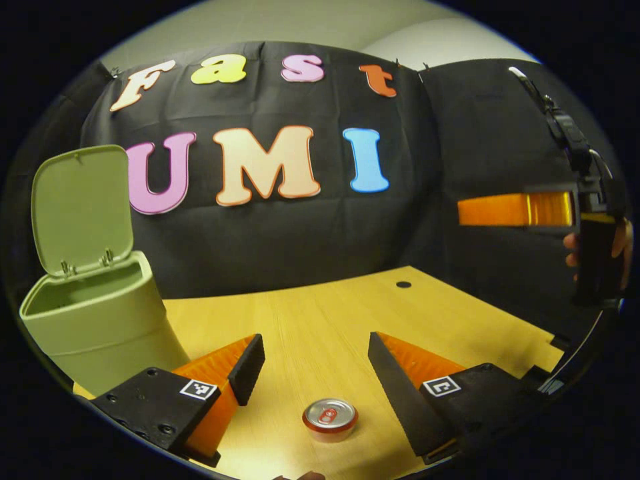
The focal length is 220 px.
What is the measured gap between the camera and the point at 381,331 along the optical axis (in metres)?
0.406

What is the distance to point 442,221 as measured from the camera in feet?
2.432

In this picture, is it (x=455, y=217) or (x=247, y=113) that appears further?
(x=455, y=217)

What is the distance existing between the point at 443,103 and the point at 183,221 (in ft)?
3.810

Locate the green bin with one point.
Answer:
(102, 321)

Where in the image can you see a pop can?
[330, 419]

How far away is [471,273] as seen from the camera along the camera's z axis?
2.527ft

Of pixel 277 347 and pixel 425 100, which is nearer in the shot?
pixel 277 347

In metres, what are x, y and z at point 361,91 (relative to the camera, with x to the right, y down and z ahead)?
(0.172, -0.690, 0.648)

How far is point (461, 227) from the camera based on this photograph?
0.717 metres

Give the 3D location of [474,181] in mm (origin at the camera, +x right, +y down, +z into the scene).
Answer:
(648, -282, 678)

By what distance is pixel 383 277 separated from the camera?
69.0cm

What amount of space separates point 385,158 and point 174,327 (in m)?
0.908

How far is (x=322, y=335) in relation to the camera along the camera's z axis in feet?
1.358

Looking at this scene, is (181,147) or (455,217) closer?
(181,147)

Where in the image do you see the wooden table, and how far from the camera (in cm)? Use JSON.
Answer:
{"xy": [343, 313], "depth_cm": 49.3}

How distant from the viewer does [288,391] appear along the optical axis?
25.5 cm

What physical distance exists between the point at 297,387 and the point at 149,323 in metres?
0.259

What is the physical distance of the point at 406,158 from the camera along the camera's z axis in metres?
0.698

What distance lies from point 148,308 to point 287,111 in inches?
29.75
